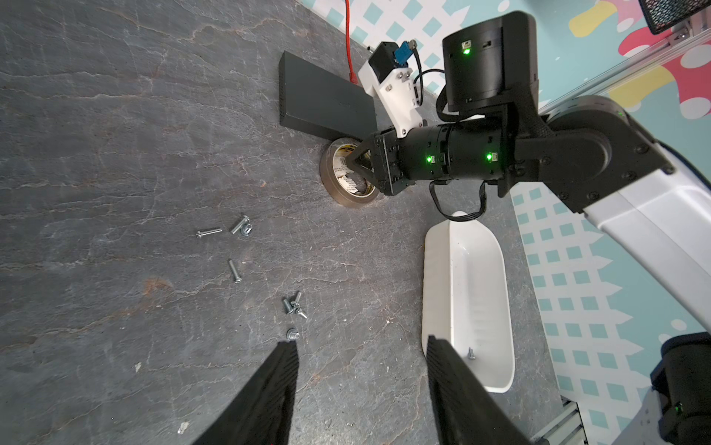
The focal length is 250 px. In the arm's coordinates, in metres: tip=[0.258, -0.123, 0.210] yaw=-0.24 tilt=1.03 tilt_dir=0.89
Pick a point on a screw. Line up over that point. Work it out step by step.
Screw: pixel (245, 220)
Spot straight below the gripper: (242, 342)
Error right in the picture: about -0.018 m
Error up in the picture: about 0.116 m
Picture right, in the arm's axes = (cos(yaw), sin(yaw)) = (cos(-0.24), sin(-0.24)) = (0.971, -0.238)
Picture up, in the arm's axes = (-sin(yaw), cos(yaw)) = (0.238, 0.971)
Move = error right * picture right + error up * picture up = -0.018 * (0.971, -0.238) + 0.116 * (0.238, 0.971) = (0.010, 0.117) m
Goal = tip + move = (0.258, -0.123) + (0.010, 0.117) = (0.268, -0.006) m
Length of the move = sqrt(0.010^2 + 0.117^2) = 0.117 m
Already lined up (within 0.02 m)? 0.117 >= 0.02, so no
